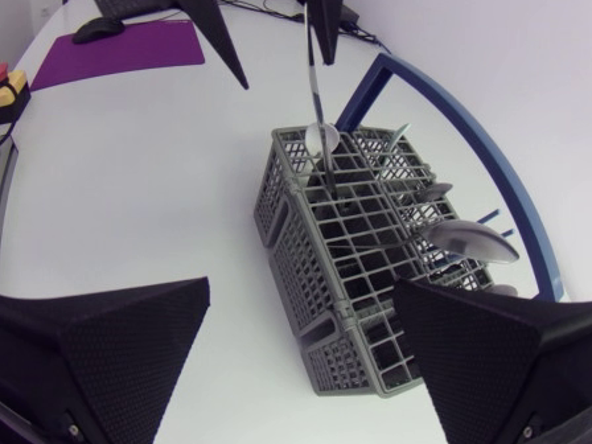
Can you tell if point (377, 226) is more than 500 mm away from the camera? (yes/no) no
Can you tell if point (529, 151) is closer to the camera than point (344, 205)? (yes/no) no
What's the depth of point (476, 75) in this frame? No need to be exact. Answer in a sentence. Point (476, 75) sits about 559 mm away.
